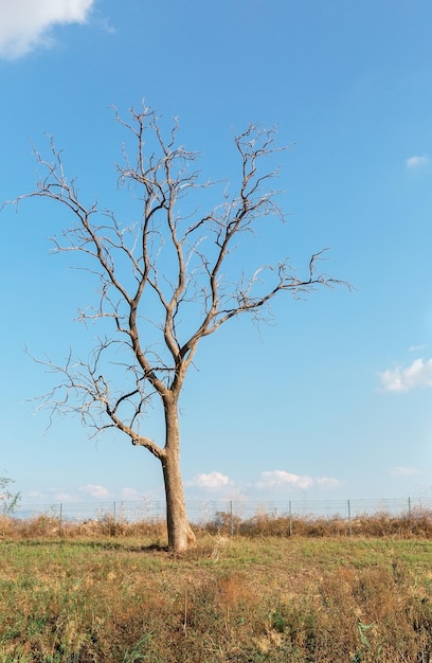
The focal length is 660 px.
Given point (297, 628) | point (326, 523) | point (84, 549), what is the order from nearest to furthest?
point (297, 628) → point (84, 549) → point (326, 523)

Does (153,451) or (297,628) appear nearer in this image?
(297,628)

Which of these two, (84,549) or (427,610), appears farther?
(84,549)

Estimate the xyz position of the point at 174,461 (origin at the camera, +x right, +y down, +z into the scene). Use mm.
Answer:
(-1323, 4103, 20906)

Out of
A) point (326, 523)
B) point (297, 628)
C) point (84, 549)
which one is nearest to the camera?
point (297, 628)

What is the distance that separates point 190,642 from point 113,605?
69.1 inches

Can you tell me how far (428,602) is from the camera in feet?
32.7

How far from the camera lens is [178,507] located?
2047 centimetres

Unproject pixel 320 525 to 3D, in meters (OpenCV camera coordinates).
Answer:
(4.28, 7.96, 27.09)

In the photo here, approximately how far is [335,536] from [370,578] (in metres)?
15.2

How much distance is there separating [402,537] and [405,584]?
49.1ft

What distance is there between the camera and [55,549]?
2025 centimetres

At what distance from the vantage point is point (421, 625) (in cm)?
911

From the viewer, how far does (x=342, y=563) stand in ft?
58.1

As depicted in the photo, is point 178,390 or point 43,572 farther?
point 178,390

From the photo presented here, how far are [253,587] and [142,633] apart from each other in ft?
16.0

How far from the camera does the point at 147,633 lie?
8.80 metres

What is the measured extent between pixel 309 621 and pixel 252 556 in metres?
9.62

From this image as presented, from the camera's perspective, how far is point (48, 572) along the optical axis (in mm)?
15203

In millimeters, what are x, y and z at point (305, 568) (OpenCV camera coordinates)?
(2303, 6092, 17016)

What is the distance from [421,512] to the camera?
90.9 feet

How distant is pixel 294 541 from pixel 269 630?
578 inches

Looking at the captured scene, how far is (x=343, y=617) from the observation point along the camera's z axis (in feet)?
29.4
